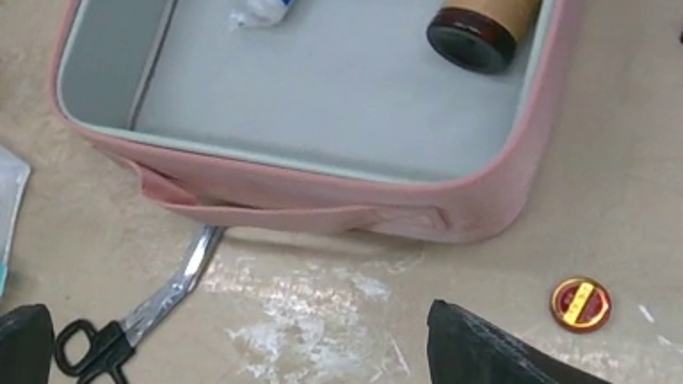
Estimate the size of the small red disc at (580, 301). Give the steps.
True size: about 2.6 cm
Endpoints: (580, 278), (580, 333)
Size in pixels = 333 - 278 = 55 px
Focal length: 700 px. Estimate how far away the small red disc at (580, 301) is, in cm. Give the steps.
Distance = focal length * true size / size in pixels = 700 * 2.6 / 55 = 33.1 cm
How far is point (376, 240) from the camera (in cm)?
37.5
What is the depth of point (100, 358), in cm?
41.8
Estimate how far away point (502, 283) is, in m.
0.34
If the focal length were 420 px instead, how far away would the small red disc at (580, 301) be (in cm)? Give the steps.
Distance = focal length * true size / size in pixels = 420 * 2.6 / 55 = 19.9 cm
